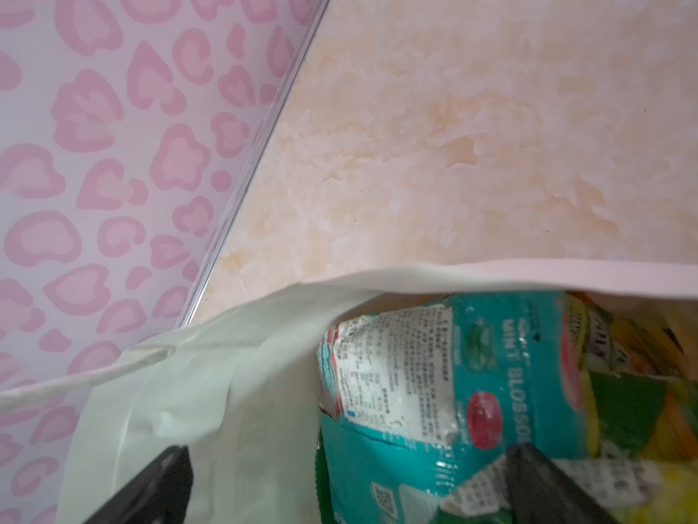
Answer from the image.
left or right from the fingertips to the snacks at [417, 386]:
Right
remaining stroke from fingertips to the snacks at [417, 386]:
3.4 centimeters
